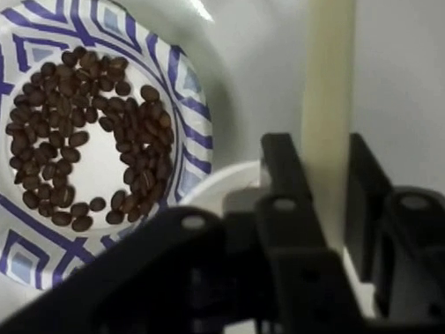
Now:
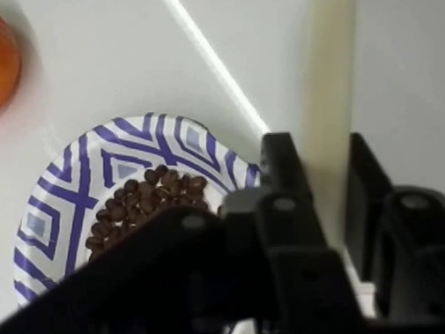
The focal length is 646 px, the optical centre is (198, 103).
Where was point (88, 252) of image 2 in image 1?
[10, 138]
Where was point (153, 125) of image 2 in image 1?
[67, 7]
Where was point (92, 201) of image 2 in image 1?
[7, 87]
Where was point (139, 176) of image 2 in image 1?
[56, 59]
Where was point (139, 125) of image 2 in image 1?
[52, 7]
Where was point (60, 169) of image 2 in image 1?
out of view
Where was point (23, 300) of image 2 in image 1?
out of view
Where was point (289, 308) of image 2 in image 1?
on the gripper
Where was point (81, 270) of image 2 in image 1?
on the gripper
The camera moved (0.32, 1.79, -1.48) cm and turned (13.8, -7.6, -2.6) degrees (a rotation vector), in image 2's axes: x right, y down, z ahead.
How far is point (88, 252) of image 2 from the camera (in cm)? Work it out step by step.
Same point in image 1: (10, 138)
Lens distortion: small
Without the rotation = (10, 138) rotated by (-13.8, 7.6, 2.6) degrees = (90, 289)
Disparity in y = 289 − 252 = 37 px
Pixels from centre = 289 − 103 = 186 px
Depth = (focal length × move down − pixels from centre × move ahead) ÷ disparity = (646 × 1.79 − 186 × (-1.48)) ÷ 37 = (1156.34 − (-275.28)) ÷ 37 = 1431.62 ÷ 37 = 38.7 cm
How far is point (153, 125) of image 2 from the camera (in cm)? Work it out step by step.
Same point in image 1: (67, 7)
Lens distortion: small
Without the rotation = (67, 7) rotated by (-13.8, 7.6, 2.6) degrees = (156, 160)
Disparity in y = 160 − 125 = 35 px
Pixels from centre = 160 − 103 = 57 px
Depth = (focal length × move down − pixels from centre × move ahead) ÷ disparity = (646 × 1.79 − 57 × (-1.48)) ÷ 35 = (1156.34 − (-84.36)) ÷ 35 = 1240.7 ÷ 35 = 35.4 cm
